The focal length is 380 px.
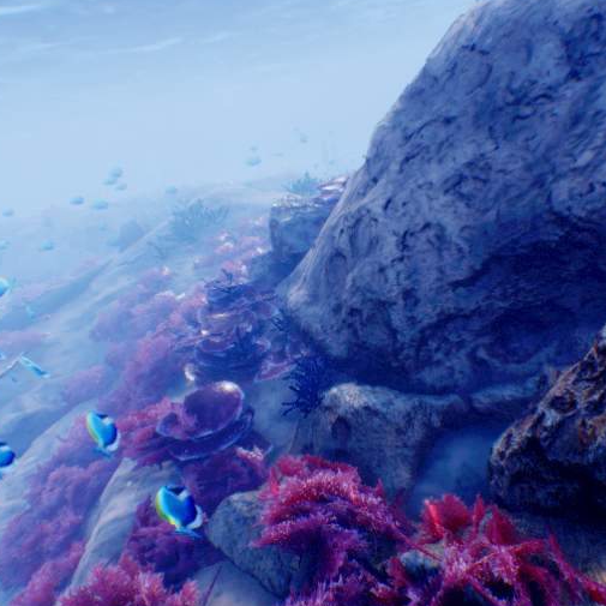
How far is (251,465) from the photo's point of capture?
198 inches

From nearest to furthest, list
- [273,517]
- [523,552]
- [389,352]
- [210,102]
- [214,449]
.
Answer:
[523,552] < [273,517] < [389,352] < [214,449] < [210,102]

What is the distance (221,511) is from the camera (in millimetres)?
4283

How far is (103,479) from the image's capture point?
7.26 meters

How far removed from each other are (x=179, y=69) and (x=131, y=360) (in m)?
40.2

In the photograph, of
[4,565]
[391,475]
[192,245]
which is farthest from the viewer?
[192,245]

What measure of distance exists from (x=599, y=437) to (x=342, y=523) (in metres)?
2.07

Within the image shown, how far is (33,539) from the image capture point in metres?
6.62

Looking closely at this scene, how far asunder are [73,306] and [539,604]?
17.4m

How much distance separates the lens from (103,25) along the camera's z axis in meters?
22.9

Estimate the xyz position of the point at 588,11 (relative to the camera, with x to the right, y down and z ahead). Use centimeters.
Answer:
(284, -290, 355)

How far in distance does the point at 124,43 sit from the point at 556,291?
32.8 meters

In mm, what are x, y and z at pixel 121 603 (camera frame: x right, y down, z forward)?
(-1660, 2772, 3748)

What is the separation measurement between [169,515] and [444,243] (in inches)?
146

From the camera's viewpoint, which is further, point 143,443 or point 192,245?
point 192,245

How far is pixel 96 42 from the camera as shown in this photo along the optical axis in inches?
1011

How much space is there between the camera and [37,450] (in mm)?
10279

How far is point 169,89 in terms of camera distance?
1985 inches

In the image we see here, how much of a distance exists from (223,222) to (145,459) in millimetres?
13047

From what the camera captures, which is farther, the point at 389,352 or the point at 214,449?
the point at 214,449

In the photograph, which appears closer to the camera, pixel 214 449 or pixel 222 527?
pixel 222 527

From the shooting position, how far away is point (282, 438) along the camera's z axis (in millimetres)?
5332

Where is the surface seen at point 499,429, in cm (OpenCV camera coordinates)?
(213, 135, 403)
